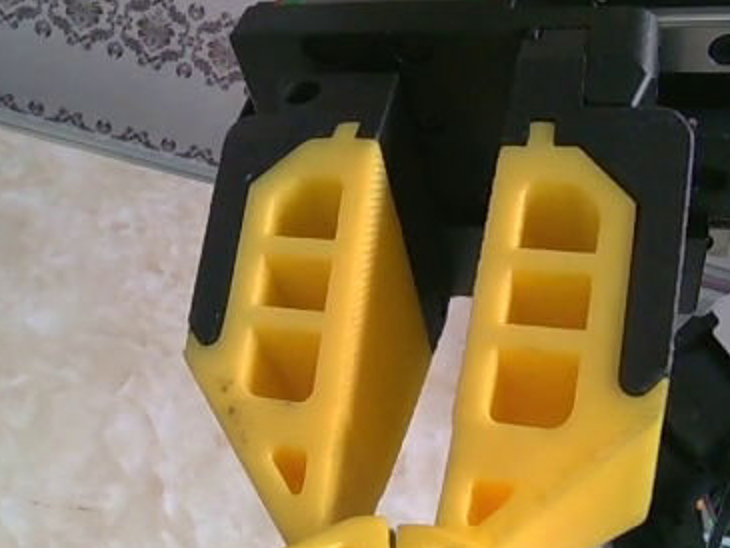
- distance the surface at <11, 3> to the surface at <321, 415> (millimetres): 664
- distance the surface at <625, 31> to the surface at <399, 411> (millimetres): 70
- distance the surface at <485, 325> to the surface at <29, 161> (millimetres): 581
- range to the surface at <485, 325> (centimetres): 10
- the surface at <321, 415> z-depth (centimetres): 11
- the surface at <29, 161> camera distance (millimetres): 607
